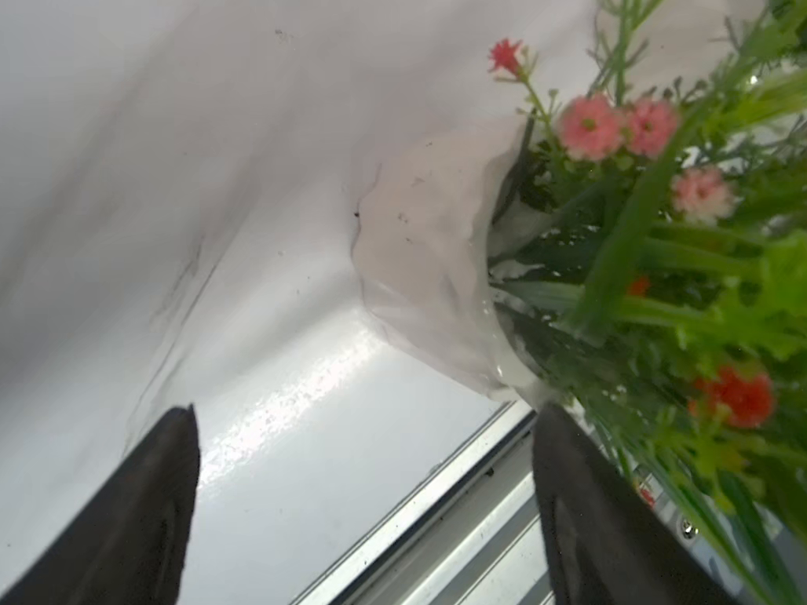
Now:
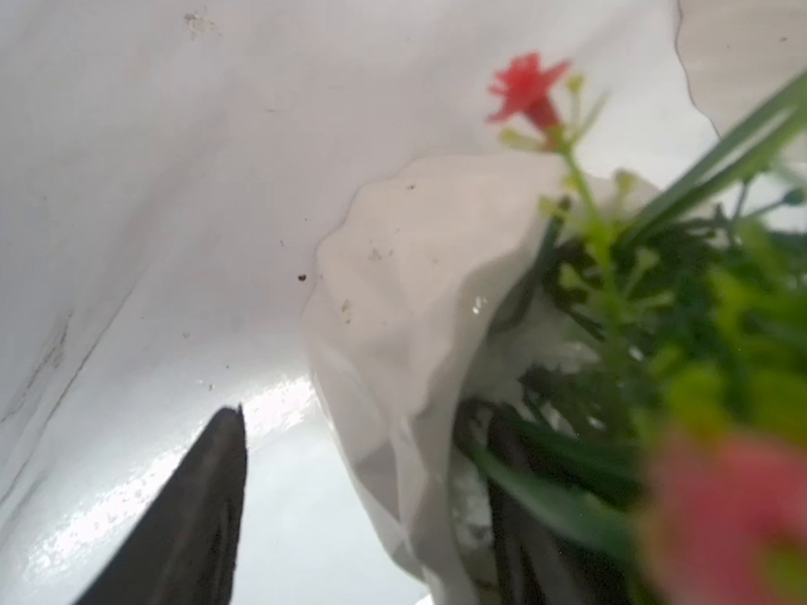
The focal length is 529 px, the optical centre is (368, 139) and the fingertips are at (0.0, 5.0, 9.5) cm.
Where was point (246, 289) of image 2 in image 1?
[320, 222]
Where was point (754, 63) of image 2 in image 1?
[647, 61]
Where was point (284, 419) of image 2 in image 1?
[347, 321]
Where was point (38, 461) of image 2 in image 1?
[181, 344]
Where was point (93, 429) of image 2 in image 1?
[219, 322]
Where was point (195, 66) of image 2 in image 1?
[283, 65]
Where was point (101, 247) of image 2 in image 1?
[223, 189]
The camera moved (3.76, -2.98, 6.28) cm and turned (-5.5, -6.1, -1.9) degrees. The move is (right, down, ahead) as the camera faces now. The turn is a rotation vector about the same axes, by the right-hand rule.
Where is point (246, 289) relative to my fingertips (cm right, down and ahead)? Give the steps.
Same point in image 1: (320, 222)
Lens distortion: small
Corrected for the turn = (320, 222) rotated by (5.5, 6.1, 1.9) degrees = (375, 170)
Shift in x = 375 - 246 = 129 px
Pixels from centre = 375 - 368 = 7 px
Depth = (focal length * move right - pixels from centre * move ahead) / shift = (529 * 3.76 - 7 * 6.28) / 129 = (1989.04 - 43.96) / 129 = 1945.08 / 129 = 15.1 cm
Right of the camera ≈ -3.5 cm
Down from the camera ≈ 4.0 cm
Offset = (right, down, depth) - fingertips = (-3.5, 4.0, 15.1) - (0.0, 5.0, 9.5) = (-3.5, -1.0, 5.6) cm
Between the fingers? no
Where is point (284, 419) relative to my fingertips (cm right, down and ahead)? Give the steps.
Same point in image 1: (347, 321)
Lens distortion: small
Corrected for the turn = (347, 321) rotated by (5.5, 6.1, 1.9) degrees = (398, 266)
Shift in y = 266 - 419 = -153 px
Pixels from centre = 266 - 139 = 127 px
Depth = (focal length * move down - pixels from centre * move ahead) / shift = (529 * (-2.98) - 127 * 6.28) / (-153) = (-1576.42 - 797.56) / (-153) = -2373.98 / (-153) = 15.5 cm
Right of the camera ≈ -2.5 cm
Down from the camera ≈ 7.7 cm
Offset = (right, down, depth) - fingertips = (-2.5, 7.7, 15.5) - (0.0, 5.0, 9.5) = (-2.5, 2.7, 6.0) cm
Between the fingers? no
